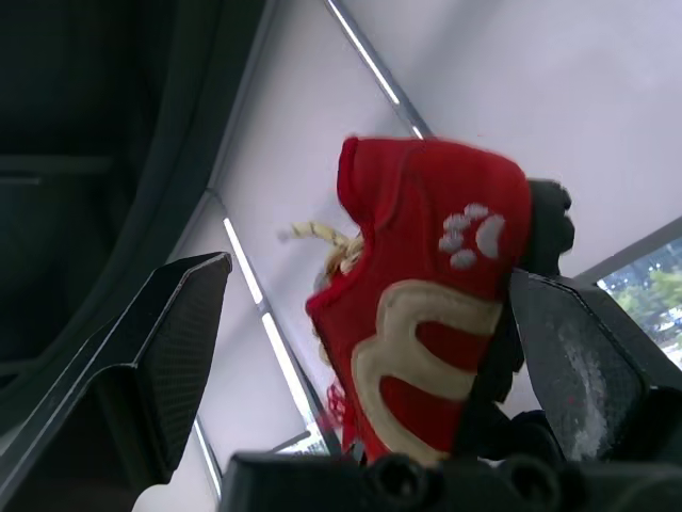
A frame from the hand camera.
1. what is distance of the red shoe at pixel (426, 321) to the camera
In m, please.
About 0.116m.
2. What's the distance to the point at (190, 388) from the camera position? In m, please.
About 0.078m.
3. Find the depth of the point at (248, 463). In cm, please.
About 4.5cm.
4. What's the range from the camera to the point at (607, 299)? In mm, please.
About 76mm.
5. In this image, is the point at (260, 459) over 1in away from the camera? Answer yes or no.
Yes.
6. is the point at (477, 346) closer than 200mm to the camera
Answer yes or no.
Yes.
